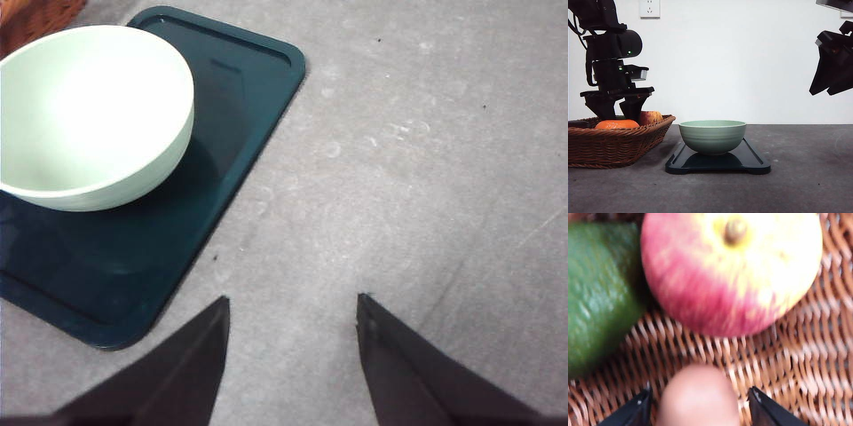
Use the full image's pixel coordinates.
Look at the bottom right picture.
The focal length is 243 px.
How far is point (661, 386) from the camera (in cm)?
14.9
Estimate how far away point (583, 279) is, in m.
0.09
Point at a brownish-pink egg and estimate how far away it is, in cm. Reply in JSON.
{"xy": [697, 417], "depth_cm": 11.1}
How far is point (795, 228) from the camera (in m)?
0.08
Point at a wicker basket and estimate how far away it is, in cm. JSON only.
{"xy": [803, 363], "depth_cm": 14.1}
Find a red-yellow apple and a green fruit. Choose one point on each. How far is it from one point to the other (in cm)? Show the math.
Red-yellow apple: at (730, 265), depth ≈ 7.7 cm
Green fruit: at (573, 300), depth ≈ 9.3 cm
Offset across the image ≈ 5.8 cm
Depth offset = 9.3 - 7.7 = 1.6 cm
Distance = √(offset across the image² + depth offset²) = √(5.8² + 1.6²) = 6.0 cm
